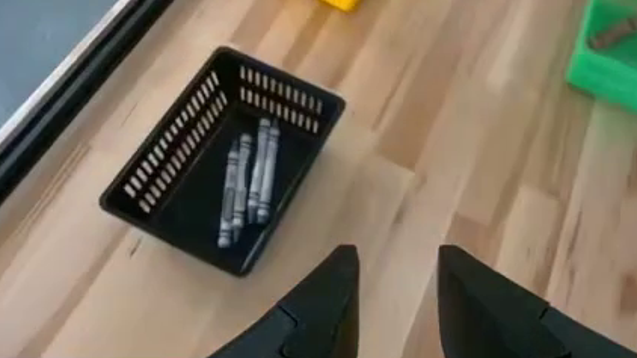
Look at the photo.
<question>From where this photo was taken, how far away is the spot at column 195, row 277? [centimeters] Roughly is fine. Digits only.</question>
<answer>37</answer>
<question>Give me the range from the camera to the spot at column 447, row 242. [centimeters] Roughly is fine. Digits only.</question>
<answer>38</answer>
<question>Based on this photo, what's the distance between the spot at column 195, row 277 and the spot at column 346, row 52? [centimeters] Roughly is fine. Digits only.</question>
<answer>24</answer>
<question>How far off is the spot at column 346, row 52 from whoever took this picture? [centimeters] Roughly is fine. Digits only.</question>
<answer>46</answer>
